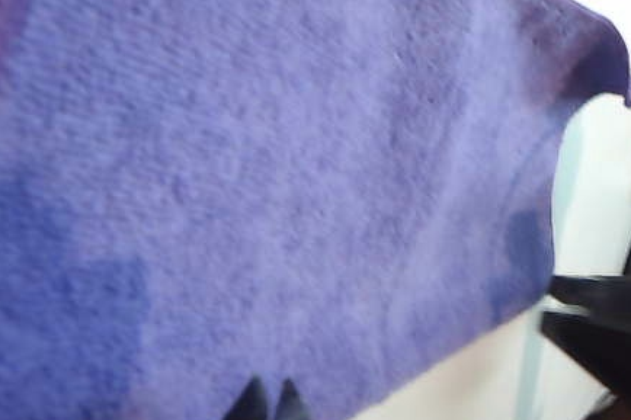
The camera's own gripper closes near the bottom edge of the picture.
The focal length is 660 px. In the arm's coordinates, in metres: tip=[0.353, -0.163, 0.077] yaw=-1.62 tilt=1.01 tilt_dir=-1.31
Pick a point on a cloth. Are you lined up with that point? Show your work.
Cloth: at (266, 102)
Where the gripper would land if lowered vertically: (112, 330)
Offset right in the picture ≈ 0.040 m
Offset up in the picture ≈ 0.034 m
Picture right, in the arm's axes = (cos(yaw), sin(yaw)) = (cos(-1.62), sin(-1.62)) = (-0.049, -0.999)
Picture up, in the arm's axes = (-sin(yaw), cos(yaw)) = (0.999, -0.049)
Move = offset right × picture right + offset up × picture up = 0.040 × (-0.049, -0.999) + 0.034 × (0.999, -0.049) = (0.032, -0.042) m
Target = tip + move = (0.353, -0.163) + (0.032, -0.042) = (0.385, -0.205) m
Distance to move = √(0.032² + (-0.042)²) = 0.053 m
Lined up (within 0.02 m)? 0.053 ≥ 0.02, so no
